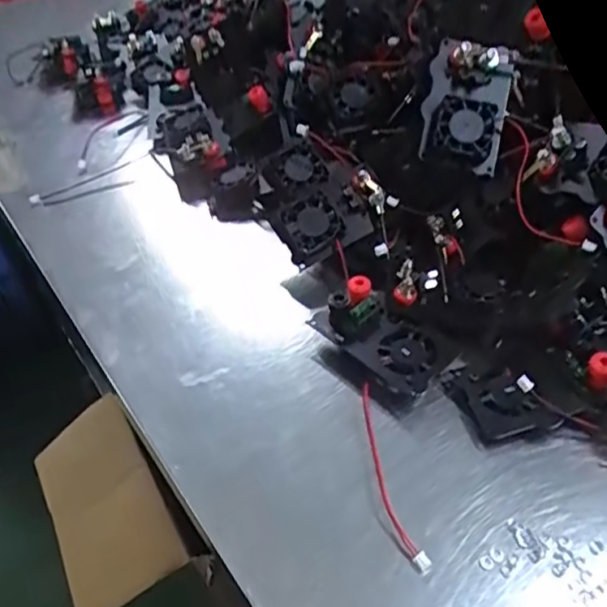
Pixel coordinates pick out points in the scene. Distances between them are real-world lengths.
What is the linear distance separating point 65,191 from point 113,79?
0.518 ft

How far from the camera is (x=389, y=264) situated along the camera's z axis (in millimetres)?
464

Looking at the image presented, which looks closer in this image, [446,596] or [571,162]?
[446,596]

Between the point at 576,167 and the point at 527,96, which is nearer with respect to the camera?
the point at 576,167

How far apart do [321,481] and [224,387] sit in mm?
100

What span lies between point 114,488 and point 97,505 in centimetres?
2.8

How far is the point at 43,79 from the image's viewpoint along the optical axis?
68.3 centimetres

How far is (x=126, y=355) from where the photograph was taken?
0.45 meters

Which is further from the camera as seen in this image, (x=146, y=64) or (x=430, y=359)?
(x=146, y=64)

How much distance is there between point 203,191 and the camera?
55.8 centimetres

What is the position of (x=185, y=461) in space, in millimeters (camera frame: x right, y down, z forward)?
(-73, 97, 398)

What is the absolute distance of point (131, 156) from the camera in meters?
0.61

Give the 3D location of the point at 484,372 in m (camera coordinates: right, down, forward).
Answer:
(0.114, 0.044, 0.408)

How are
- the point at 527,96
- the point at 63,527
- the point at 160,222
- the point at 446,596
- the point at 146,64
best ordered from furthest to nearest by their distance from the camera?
the point at 63,527 → the point at 146,64 → the point at 160,222 → the point at 527,96 → the point at 446,596

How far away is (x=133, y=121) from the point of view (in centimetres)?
63.7

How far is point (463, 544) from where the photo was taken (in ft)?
1.13

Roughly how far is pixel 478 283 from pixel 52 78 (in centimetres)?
50.5

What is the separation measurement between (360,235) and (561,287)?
14.7 cm

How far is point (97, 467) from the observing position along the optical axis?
2.836ft

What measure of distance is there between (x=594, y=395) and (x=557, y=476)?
5.6 centimetres

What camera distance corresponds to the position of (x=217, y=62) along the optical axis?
61.1 cm

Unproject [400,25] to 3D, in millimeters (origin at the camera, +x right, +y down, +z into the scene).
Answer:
(81, -233, 542)

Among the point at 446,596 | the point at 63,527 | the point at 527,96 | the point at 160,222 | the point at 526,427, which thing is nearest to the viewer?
the point at 446,596
